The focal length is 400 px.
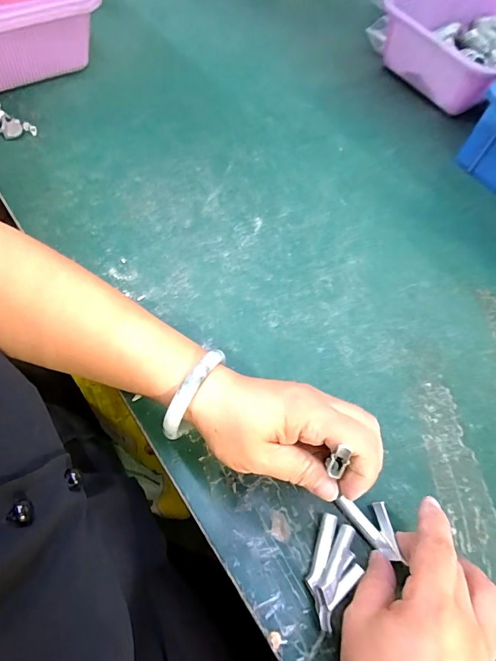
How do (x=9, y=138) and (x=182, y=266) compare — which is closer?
(x=182, y=266)

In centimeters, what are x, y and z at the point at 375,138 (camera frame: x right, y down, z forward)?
(15.1, -23.7, 53.5)

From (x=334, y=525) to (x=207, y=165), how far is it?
1.288 ft

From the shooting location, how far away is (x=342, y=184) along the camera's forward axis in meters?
0.486

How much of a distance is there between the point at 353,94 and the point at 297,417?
1.730 ft

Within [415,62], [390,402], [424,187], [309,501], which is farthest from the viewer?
[415,62]

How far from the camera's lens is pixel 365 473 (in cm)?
22.4

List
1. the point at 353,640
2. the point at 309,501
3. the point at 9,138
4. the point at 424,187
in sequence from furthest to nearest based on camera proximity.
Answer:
the point at 424,187
the point at 9,138
the point at 309,501
the point at 353,640

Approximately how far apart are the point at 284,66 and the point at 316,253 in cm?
34.3

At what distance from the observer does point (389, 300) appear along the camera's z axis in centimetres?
41.2

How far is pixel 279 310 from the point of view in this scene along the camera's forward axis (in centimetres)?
38.4

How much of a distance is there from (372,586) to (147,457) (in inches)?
15.03

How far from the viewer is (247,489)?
29.8 centimetres

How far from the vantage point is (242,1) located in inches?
26.11

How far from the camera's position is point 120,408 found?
44.8 centimetres

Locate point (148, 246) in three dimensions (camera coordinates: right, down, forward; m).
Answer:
(-0.105, -0.084, 0.397)

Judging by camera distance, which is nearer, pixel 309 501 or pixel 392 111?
pixel 309 501

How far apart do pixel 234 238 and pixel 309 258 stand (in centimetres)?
8.1

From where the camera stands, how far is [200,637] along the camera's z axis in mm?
398

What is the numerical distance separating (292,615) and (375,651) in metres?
0.068

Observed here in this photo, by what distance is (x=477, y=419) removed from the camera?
0.361 metres

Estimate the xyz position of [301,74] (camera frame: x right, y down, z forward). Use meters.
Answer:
(0.067, -0.357, 0.592)

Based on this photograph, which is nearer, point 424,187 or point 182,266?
point 182,266
